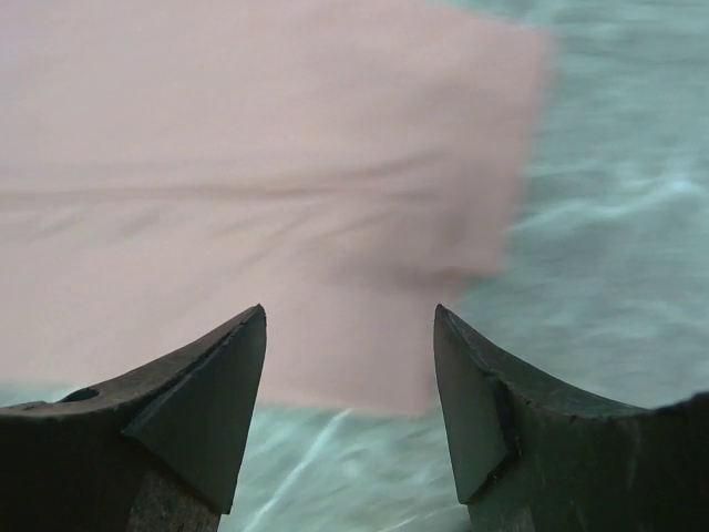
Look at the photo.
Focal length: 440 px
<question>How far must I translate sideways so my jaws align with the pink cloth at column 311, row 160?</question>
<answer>22 millimeters to the left</answer>
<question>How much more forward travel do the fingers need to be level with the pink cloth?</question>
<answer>101 millimeters</answer>
